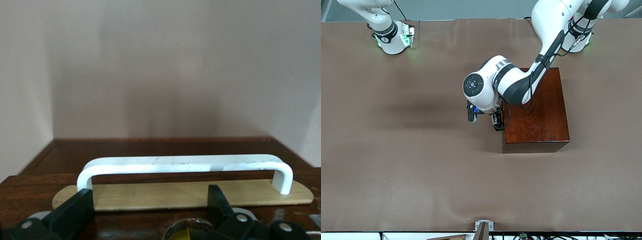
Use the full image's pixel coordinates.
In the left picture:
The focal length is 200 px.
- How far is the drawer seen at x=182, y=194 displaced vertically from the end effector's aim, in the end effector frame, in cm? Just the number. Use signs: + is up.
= 0.5
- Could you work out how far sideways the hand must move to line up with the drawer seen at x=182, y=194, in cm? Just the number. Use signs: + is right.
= 2.7
